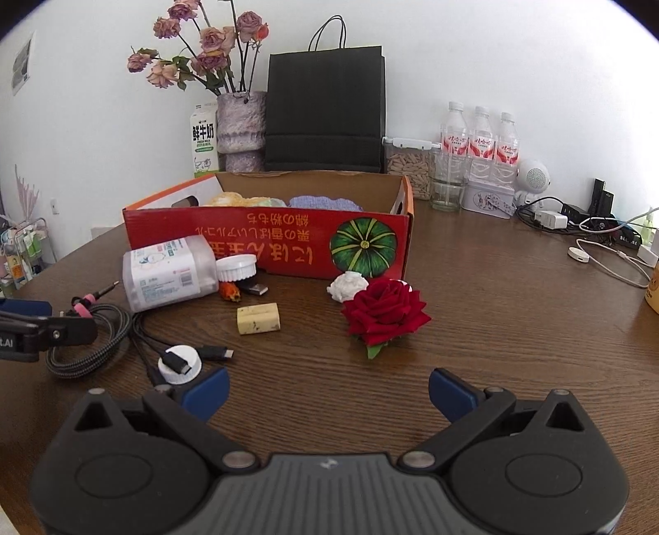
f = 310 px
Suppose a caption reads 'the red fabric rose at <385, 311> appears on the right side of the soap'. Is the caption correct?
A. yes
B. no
A.
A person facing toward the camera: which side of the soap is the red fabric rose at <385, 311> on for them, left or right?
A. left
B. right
A.
